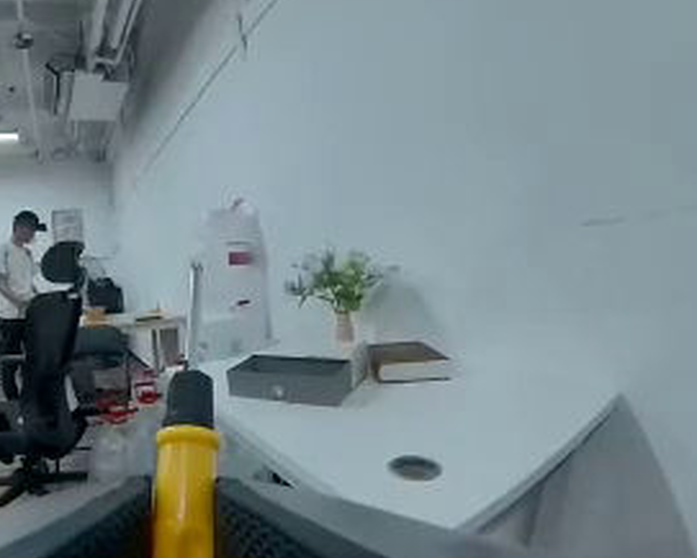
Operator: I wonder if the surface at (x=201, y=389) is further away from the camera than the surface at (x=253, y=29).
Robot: No
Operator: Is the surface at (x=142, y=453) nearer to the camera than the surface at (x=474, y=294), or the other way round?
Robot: The surface at (x=474, y=294)
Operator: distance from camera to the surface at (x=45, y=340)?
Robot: 115.8 cm
